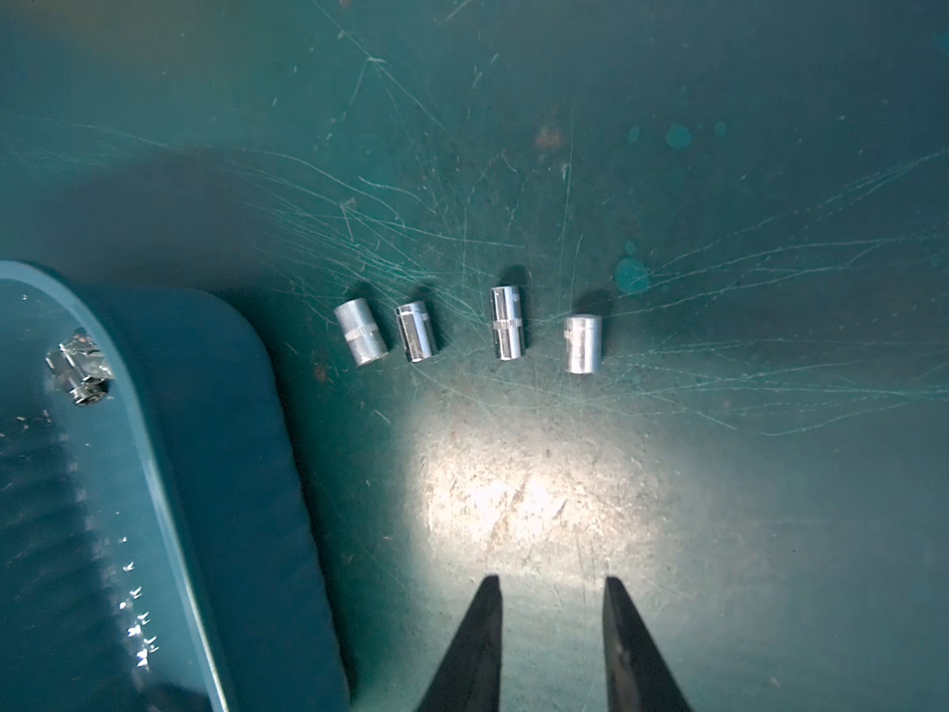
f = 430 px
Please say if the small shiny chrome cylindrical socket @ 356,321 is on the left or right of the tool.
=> Left.
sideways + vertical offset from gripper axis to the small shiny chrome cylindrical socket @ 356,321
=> Left 0.074 meters and up 0.029 meters.
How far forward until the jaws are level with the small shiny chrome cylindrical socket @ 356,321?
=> About 0.098 meters.
